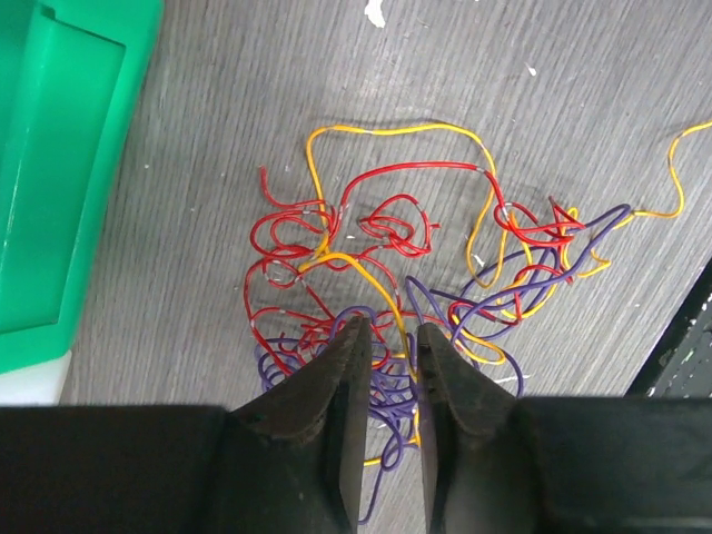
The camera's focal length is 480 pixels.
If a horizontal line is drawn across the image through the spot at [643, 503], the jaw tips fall above it.
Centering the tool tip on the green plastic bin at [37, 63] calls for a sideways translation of 0.09 m left.
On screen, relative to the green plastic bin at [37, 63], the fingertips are lower.
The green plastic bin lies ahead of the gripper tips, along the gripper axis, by 0.03 m.
